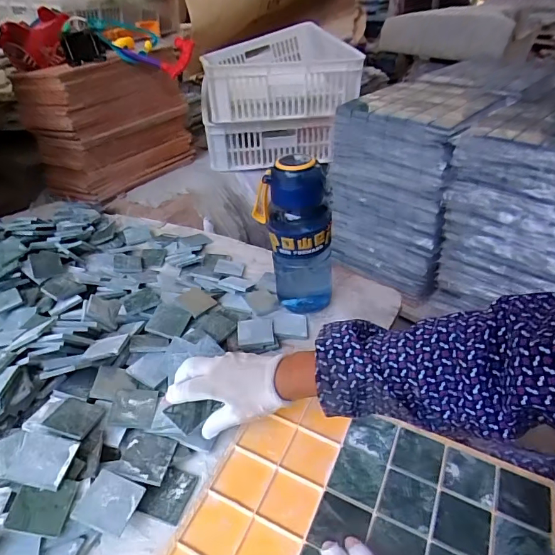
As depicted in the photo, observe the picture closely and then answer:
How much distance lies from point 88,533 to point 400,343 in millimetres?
346

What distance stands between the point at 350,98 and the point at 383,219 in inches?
13.98

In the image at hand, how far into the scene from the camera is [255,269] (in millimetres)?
757

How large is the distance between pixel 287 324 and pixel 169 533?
0.296m

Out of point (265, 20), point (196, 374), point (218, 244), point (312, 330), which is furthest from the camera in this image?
point (265, 20)

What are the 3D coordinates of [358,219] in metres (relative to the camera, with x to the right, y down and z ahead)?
(0.238, -0.170, 1.235)

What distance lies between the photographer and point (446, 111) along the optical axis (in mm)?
1004

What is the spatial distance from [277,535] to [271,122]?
1122mm

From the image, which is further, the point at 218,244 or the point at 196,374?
the point at 218,244

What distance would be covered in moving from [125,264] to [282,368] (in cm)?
43.7

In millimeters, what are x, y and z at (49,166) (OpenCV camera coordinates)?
(-623, -304, 1152)

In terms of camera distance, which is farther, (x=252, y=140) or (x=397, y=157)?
(x=252, y=140)

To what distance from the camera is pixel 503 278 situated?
984 mm

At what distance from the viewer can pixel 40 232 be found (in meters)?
0.812

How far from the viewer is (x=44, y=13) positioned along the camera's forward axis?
1.137 meters

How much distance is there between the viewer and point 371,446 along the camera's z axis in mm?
459

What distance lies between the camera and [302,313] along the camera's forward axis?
24.87 inches

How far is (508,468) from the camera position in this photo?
444 millimetres

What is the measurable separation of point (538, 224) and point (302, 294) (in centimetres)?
53.2

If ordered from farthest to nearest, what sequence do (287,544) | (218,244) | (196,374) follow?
(218,244)
(196,374)
(287,544)

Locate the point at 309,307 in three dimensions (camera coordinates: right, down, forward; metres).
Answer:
(0.048, 0.046, 0.639)

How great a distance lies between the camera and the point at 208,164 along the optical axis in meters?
1.367

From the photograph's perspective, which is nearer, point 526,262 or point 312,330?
point 312,330
